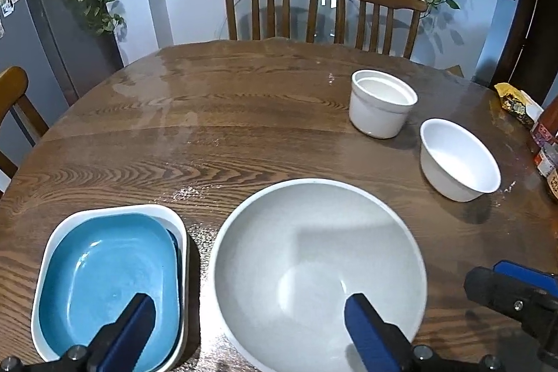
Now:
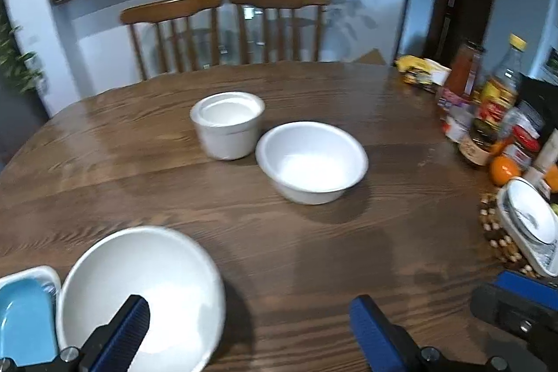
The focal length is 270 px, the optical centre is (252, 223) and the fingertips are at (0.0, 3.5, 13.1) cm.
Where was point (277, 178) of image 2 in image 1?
[444, 168]
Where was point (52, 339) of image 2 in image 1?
[165, 291]
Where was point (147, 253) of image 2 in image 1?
[327, 211]
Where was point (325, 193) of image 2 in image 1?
[478, 193]
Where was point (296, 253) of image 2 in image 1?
[444, 243]
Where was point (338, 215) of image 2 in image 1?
[470, 216]
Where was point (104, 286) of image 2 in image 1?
[260, 239]
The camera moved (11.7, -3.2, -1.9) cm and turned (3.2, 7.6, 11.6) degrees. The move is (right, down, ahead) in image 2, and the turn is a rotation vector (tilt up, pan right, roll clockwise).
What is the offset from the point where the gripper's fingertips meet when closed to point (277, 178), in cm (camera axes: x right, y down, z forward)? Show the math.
In image 1: (444, 168)
Lens distortion: too large to triangulate
Depth by eye ≈ 25.3 cm
Right of the camera = (x - centre x) · depth / focal length = (277 - 252) · 25.3 / 270 = 2.3 cm
Down from the camera = (y - centre y) · depth / focal length = (178 - 223) · 25.3 / 270 = -4.2 cm
From the fingertips = (right, down, depth) - fingertips = (2.3, -4.2, 25.3) - (0.0, 3.5, 13.1) = (2.3, -7.7, 12.2) cm
Would the fingertips close on that exact spot? no
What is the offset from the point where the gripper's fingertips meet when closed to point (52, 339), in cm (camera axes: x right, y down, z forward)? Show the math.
In image 1: (165, 291)
Lens distortion: too large to triangulate
Depth by eye ≈ 19.4 cm
Right of the camera ≈ -19.9 cm
Down from the camera ≈ 11.4 cm
From the fingertips = (right, down, depth) - fingertips = (-19.9, 11.4, 19.4) - (0.0, 3.5, 13.1) = (-19.9, 7.9, 6.3) cm
Would the fingertips close on that exact spot? no
